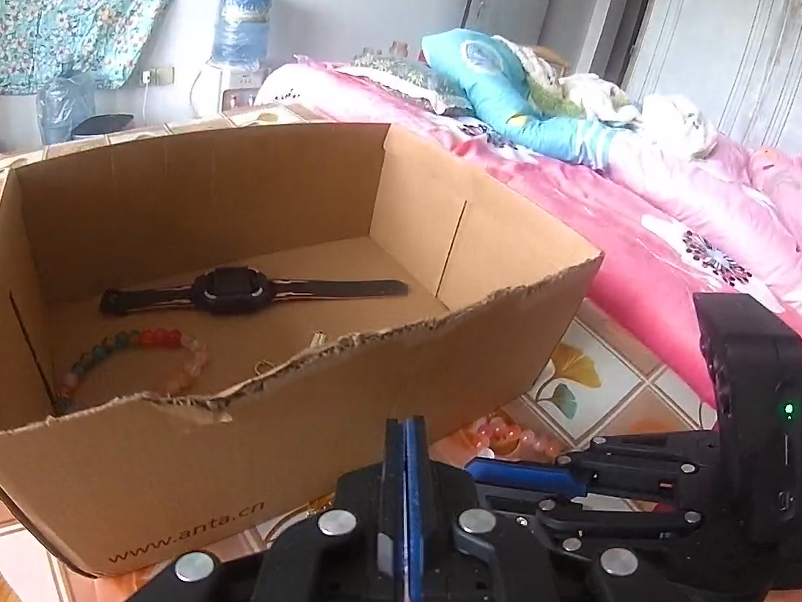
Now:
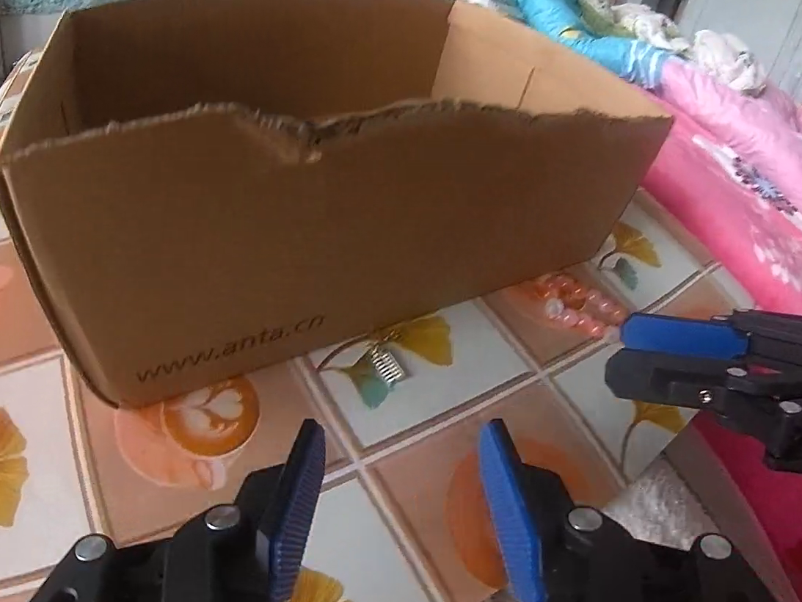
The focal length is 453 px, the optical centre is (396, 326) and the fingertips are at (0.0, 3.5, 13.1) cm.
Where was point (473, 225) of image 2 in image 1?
[393, 412]
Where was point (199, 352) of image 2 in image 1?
[159, 539]
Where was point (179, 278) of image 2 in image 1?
[132, 500]
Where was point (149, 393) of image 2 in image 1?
[121, 568]
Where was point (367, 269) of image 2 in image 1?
[296, 466]
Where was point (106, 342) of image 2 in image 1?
[78, 542]
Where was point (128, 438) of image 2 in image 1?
[107, 601]
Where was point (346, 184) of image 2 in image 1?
[261, 422]
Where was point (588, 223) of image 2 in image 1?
[517, 370]
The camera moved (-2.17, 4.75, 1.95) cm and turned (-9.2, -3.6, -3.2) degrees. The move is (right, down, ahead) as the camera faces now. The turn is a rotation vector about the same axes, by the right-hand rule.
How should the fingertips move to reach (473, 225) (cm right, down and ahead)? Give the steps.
Same point in image 1: (393, 412)
Lens distortion: small
With the camera's turn undone = (393, 412) rotated by (9.2, 3.6, 3.2) degrees = (419, 339)
Shift in y = 339 - 225 = 114 px
Pixels from centre = 339 - 326 = 13 px
Depth = (focal length · move down - pixels from centre · move ahead) / shift = (453 · 4.75 - 13 · 1.95) / 114 = (2151.75 - 25.35) / 114 = 2126.4 / 114 = 18.7 cm
Right of the camera ≈ 3.2 cm
Down from the camera ≈ -4.3 cm
Offset = (right, down, depth) - fingertips = (3.2, -4.3, 18.7) - (0.0, 3.5, 13.1) = (3.2, -7.8, 5.6) cm
Between the fingers? no
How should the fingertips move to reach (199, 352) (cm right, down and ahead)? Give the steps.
Same point in image 1: (159, 539)
Lens distortion: too large to triangulate
Depth ≈ 15.3 cm
Right of the camera ≈ -7.1 cm
Down from the camera ≈ 0.9 cm
Offset = (right, down, depth) - fingertips = (-7.1, 0.9, 15.3) - (0.0, 3.5, 13.1) = (-7.1, -2.6, 2.2) cm
Between the fingers? no
